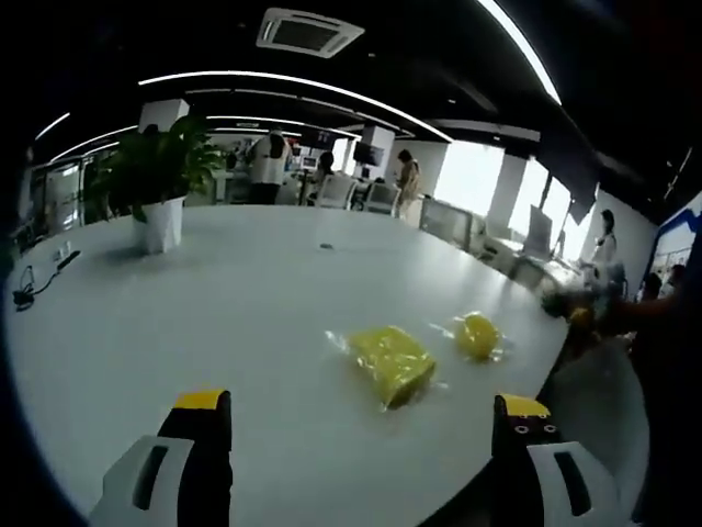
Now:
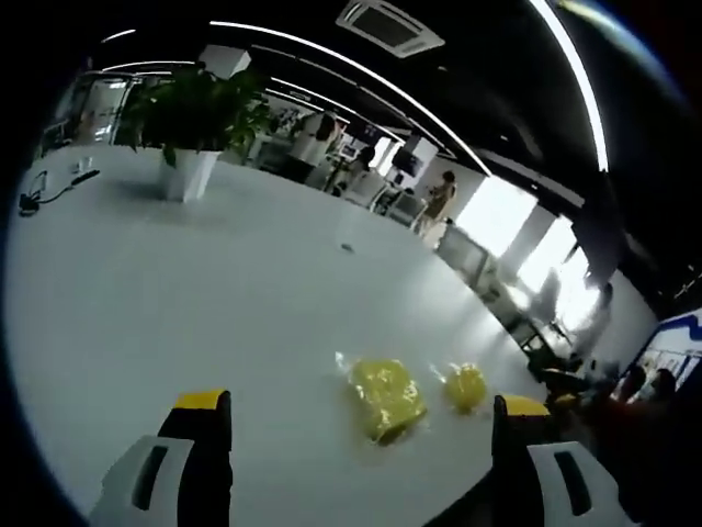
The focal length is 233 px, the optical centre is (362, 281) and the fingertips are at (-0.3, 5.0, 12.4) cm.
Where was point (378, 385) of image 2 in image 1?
[376, 351]
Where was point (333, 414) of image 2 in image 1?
[340, 389]
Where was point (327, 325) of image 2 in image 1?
[320, 315]
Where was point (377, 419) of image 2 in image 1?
[383, 383]
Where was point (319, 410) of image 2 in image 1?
[325, 388]
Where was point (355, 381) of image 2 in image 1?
[354, 353]
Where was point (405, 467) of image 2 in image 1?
[426, 425]
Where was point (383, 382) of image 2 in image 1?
[381, 347]
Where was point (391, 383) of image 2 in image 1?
[389, 347]
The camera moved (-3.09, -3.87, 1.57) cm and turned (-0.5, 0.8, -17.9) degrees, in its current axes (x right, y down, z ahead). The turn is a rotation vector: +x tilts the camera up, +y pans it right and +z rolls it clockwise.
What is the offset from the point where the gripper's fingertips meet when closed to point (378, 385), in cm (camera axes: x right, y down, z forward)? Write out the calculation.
In image 1: (376, 351)
Lens distortion: too large to triangulate
Depth ≈ 24.6 cm
Right of the camera ≈ 1.9 cm
Down from the camera ≈ 11.9 cm
From the fingertips = (right, down, depth) − fingertips = (1.9, 11.9, 24.6) − (-0.3, 5.0, 12.4) = (2.2, 6.9, 12.2) cm
Is that point where the fingertips would close? no
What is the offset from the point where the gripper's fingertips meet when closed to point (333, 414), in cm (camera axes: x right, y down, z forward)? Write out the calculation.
In image 1: (340, 389)
Lens distortion: too large to triangulate
Depth ≈ 22.6 cm
Right of the camera ≈ -3.2 cm
Down from the camera ≈ 14.7 cm
From the fingertips = (right, down, depth) − fingertips = (-3.2, 14.7, 22.6) − (-0.3, 5.0, 12.4) = (-2.9, 9.7, 10.2) cm
Is that point where the fingertips would close? no
